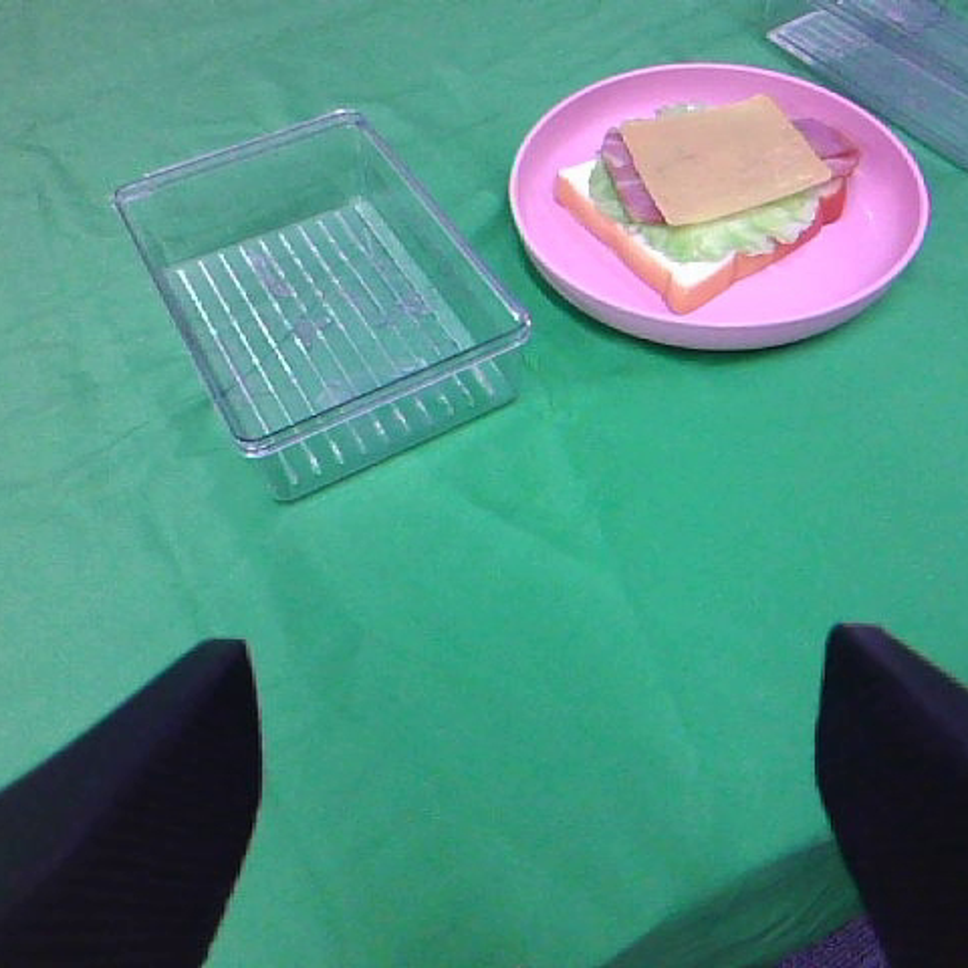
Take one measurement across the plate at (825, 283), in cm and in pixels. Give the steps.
True span: about 20.8 cm
Opposite edges: (511, 205), (928, 205)
Apparent span = 928 - 511 = 417 px
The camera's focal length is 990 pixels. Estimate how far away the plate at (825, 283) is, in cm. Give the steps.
Distance from the camera = focal length * true span / apparent span = 990 * 20.8 / 417 = 49.4 cm
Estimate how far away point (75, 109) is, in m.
0.62
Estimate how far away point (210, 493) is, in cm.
43.4
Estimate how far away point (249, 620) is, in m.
0.40
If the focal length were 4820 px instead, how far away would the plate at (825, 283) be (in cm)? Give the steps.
Distance from the camera = focal length * true span / apparent span = 4820 * 20.8 / 417 = 240.4 cm
